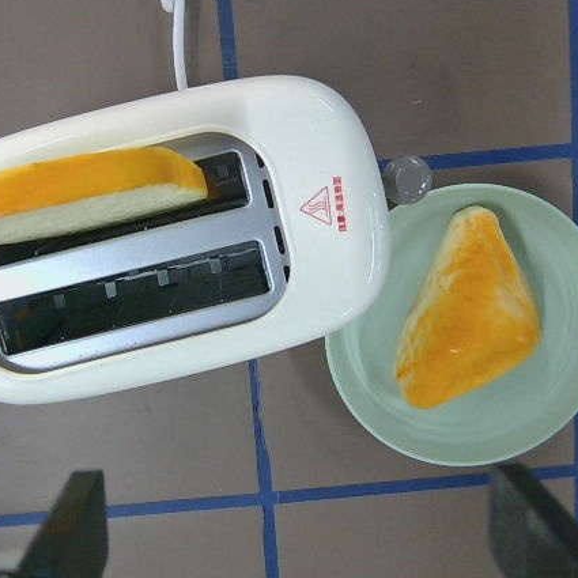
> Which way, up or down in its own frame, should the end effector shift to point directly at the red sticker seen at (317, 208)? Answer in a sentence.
In the end effector's frame, pointing straight at the red sticker seen at (317, 208) requires the gripper to move up.
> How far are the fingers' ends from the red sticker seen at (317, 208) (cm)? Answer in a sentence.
The gap between the jaw tips and the red sticker seen at (317, 208) is about 15 cm.
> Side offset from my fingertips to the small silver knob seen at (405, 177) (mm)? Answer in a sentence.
The off-center distance of the small silver knob seen at (405, 177) from the gripper centerline is 65 mm right.
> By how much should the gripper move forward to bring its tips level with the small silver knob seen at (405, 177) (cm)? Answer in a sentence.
Counting only the direction the gripper points, the small silver knob seen at (405, 177) is ahead of the jaw tips by 16 cm.
